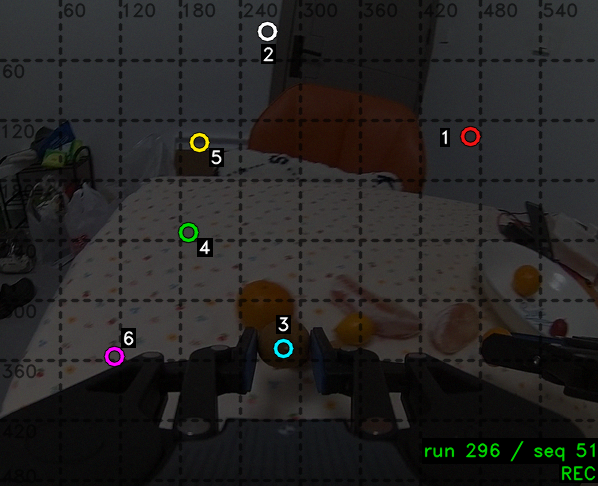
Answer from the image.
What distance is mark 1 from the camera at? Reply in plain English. 1264 mm from the camera.
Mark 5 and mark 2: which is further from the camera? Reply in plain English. That would be mark 5.
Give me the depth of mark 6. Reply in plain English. Approximately 178 mm.
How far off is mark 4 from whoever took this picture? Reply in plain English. 329 mm, roughly.
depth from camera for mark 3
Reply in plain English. Mark 3 sits about 136 mm away.
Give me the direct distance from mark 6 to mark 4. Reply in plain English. Roughly 175 mm.
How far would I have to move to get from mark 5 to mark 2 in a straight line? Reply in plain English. Looks like 702 mm.
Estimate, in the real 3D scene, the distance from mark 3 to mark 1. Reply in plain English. Roughly 1502 mm in a straight line.
